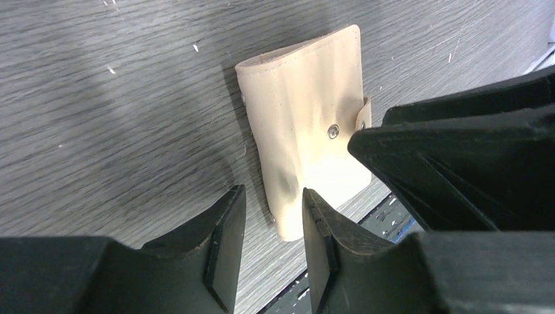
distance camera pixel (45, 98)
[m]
Pixel (45, 98) sits about 0.095 m away.

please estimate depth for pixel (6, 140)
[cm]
9.2 cm.

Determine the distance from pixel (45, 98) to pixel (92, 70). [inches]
Straight line: 0.7 in.

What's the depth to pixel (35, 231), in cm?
Estimated at 10.4 cm.

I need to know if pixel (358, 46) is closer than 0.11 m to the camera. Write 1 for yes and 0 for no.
0

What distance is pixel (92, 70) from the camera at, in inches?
Depth: 4.0 in.

